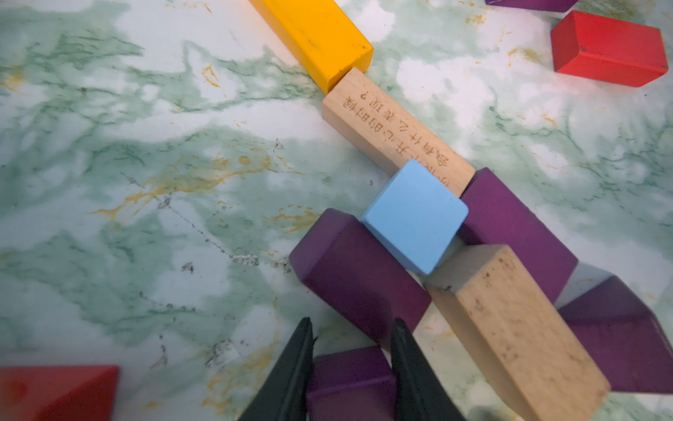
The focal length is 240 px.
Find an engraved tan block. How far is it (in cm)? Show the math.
Location: (393, 131)
Edge pixels: (333, 88), (460, 196)
Apparent size = sqrt((460 - 333)**2 + (196 - 88)**2) = 167 px
Real size ~ 7.5 cm
Distance = focal length * real size / apparent size = 240 * 7.5 / 167 = 10.8 cm
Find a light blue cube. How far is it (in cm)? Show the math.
Location: (415, 215)
Edge pixels: (383, 189), (447, 247)
Apparent size = sqrt((447 - 383)**2 + (247 - 189)**2) = 86 px
Real size ~ 3.1 cm
Distance = focal length * real size / apparent size = 240 * 3.1 / 86 = 8.7 cm
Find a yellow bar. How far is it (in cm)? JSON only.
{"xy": [316, 32], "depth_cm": 11.4}
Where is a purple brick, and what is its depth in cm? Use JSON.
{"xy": [349, 379], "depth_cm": 8.0}
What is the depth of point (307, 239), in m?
0.105
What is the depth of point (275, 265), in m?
0.106
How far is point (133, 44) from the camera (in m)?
0.116
